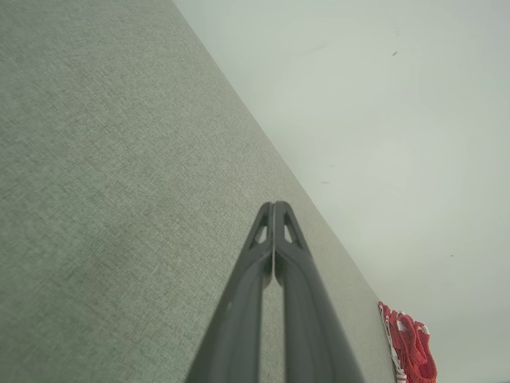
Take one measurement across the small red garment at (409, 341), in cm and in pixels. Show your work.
True span: about 8.3 cm
Endpoints: (391, 346), (430, 336)
Span in the image = sqrt((430 - 391)^2 + (346 - 336)^2) = 40 px
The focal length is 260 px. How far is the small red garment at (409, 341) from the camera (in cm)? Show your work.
Distance = focal length * true span / span in the image = 260 * 8.3 / 40 = 54.0 cm
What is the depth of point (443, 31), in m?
0.455
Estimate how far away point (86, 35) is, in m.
0.194
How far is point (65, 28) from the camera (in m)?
0.180
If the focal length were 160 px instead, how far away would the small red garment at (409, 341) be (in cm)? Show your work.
Distance = focal length * true span / span in the image = 160 * 8.3 / 40 = 33.2 cm
